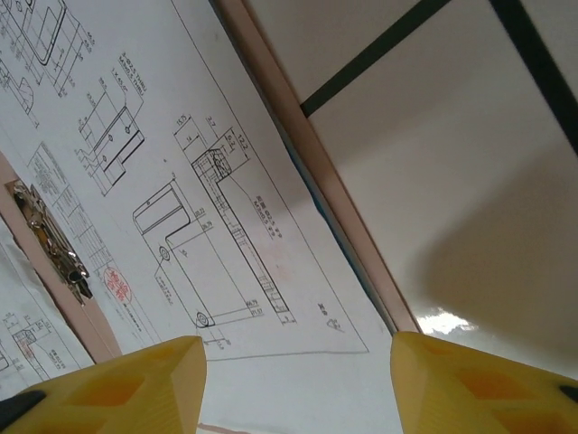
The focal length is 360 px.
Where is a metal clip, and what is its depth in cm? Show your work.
Pixel: (73, 271)
Opposite edges: (15, 182), (90, 298)
Size in the image = sqrt((90 - 15)^2 + (298 - 182)^2) = 138 px
Real size ≈ 9.6 cm
Distance from the camera = focal length * real size / size in the image = 360 * 9.6 / 138 = 25.0 cm
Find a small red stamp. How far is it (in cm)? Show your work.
Pixel: (115, 282)
Opposite edges: (106, 270), (130, 301)
Size in the image = sqrt((130 - 106)^2 + (301 - 270)^2) = 39 px
Real size ≈ 2.4 cm
Distance from the camera = focal length * real size / size in the image = 360 * 2.4 / 39 = 22.2 cm
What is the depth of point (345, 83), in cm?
8.9
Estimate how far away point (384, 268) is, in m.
0.103
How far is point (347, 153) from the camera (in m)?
0.095
